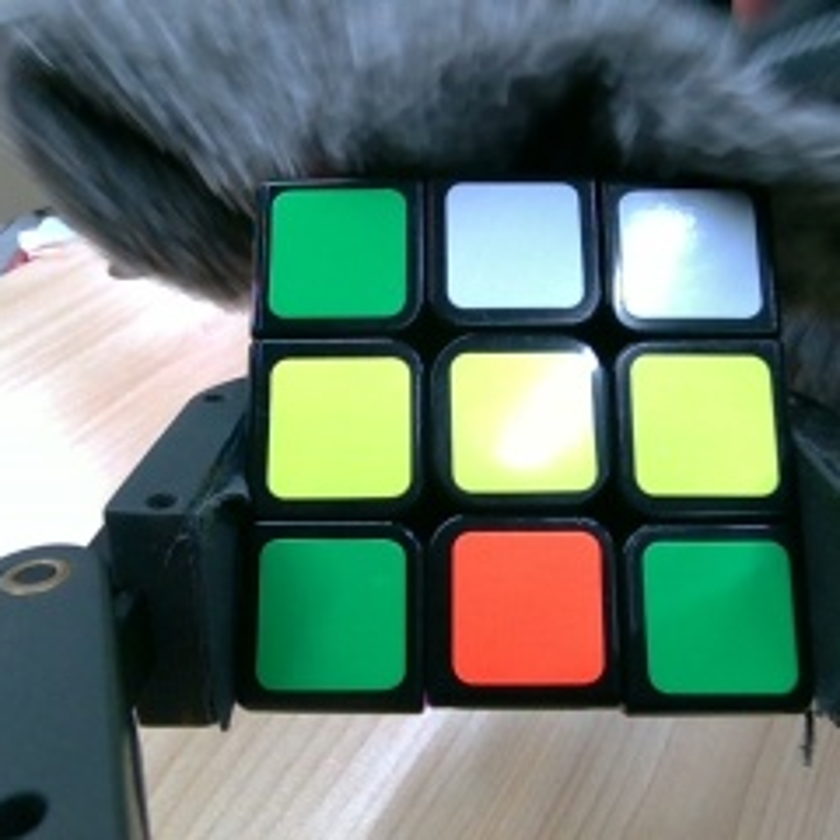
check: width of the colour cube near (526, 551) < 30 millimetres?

Nope.

